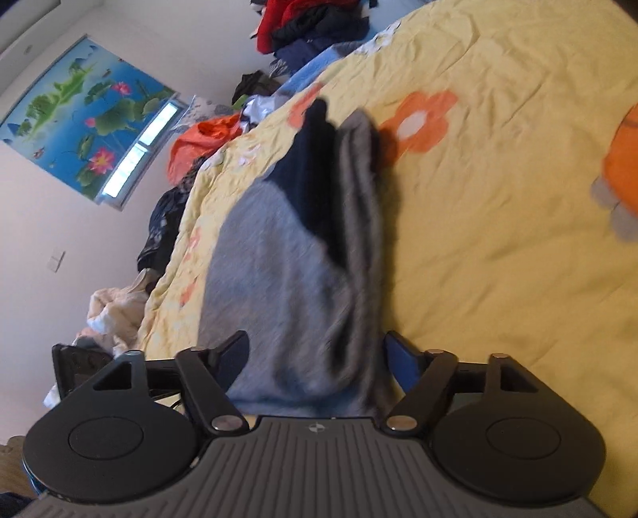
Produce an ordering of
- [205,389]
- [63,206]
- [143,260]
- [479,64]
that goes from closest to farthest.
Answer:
[205,389] < [479,64] < [143,260] < [63,206]

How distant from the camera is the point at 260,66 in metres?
2.200

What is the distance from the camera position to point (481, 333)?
113mm

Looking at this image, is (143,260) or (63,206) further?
(63,206)

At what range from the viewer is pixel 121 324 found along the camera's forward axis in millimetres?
773

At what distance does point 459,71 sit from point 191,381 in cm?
29.7

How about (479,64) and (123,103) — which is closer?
(479,64)

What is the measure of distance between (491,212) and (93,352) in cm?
97.4

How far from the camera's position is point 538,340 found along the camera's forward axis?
90 millimetres

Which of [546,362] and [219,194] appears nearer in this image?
[546,362]

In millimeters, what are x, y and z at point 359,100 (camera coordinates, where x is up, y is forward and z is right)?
(211, 331, 57)

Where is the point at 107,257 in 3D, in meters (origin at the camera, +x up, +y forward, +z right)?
(0.066, 1.758, -1.498)

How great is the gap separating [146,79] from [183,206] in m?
2.128

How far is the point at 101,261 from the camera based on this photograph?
173.3cm

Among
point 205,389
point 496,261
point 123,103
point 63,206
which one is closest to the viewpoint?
point 205,389

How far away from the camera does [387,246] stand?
0.186 metres

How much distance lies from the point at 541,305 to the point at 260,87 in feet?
8.602

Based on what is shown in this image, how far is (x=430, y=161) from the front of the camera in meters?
0.188

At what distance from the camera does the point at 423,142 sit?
0.205m

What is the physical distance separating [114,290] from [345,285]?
1.017 m

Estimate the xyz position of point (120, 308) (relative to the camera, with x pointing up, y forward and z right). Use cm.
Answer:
(-13.1, 78.0, -60.9)

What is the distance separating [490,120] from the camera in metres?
0.156

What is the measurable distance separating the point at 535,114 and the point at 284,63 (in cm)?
159.5
